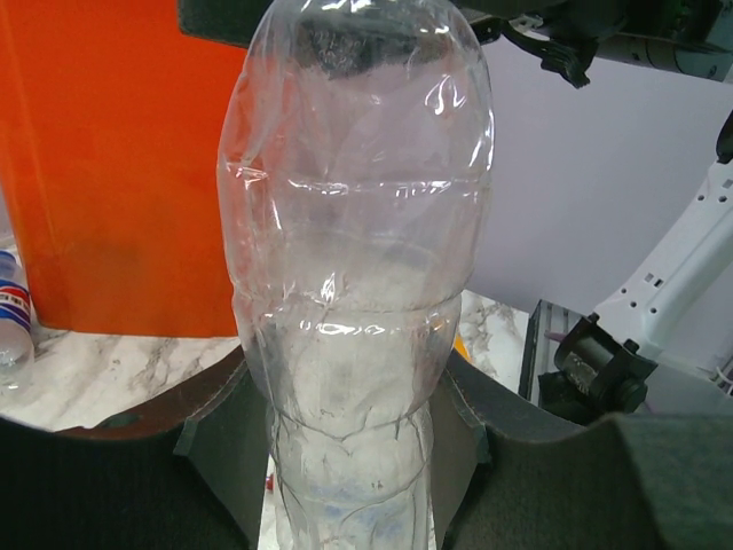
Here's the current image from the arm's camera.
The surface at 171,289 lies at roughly 48.8 centimeters from the camera.
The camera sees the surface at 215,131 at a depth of 40.3 centimeters.
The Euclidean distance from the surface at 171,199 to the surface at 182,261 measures 7.1 centimeters.
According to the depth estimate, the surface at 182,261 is 47.1 centimeters from the camera.
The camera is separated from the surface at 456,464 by 8.2 centimeters.
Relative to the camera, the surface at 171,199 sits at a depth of 43.1 centimeters.
